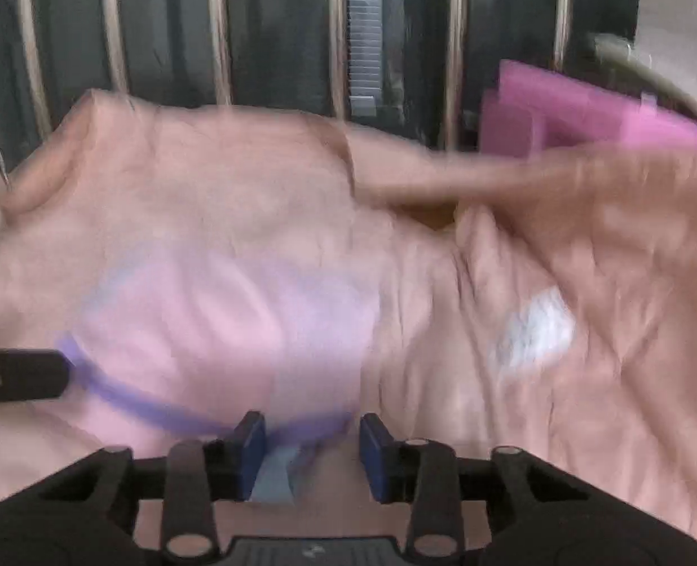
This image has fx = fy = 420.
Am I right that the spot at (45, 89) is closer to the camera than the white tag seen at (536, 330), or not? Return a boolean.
false
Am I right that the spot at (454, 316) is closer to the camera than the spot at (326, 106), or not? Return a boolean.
true
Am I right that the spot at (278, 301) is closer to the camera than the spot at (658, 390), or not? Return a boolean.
false
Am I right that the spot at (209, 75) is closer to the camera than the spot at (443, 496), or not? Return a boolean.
false
